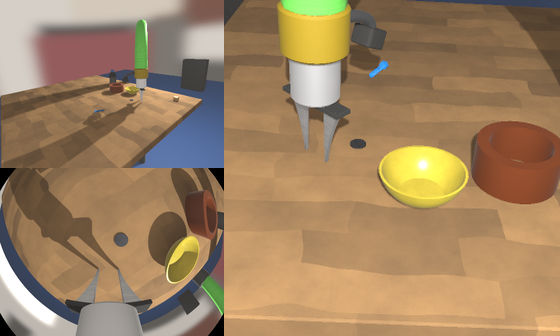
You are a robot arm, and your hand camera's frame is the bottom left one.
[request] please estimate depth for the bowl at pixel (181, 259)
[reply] ~5.2 inches.
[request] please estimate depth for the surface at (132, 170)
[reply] ~3.0 inches.
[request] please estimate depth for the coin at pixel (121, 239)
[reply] ~4.7 inches.
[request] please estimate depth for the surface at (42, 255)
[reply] ~5.2 inches.
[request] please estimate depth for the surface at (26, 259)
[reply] ~5.4 inches.
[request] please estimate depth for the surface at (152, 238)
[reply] ~4.7 inches.
